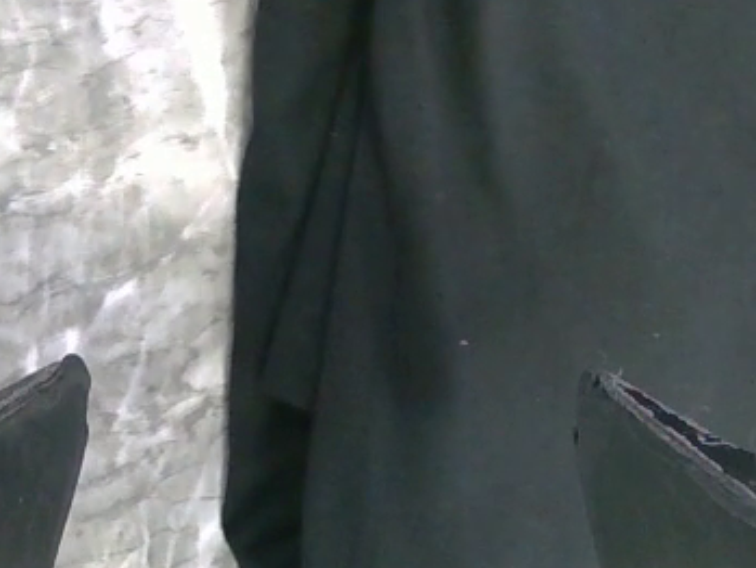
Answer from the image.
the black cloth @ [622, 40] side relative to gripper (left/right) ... right
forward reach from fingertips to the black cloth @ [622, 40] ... 0.11 metres
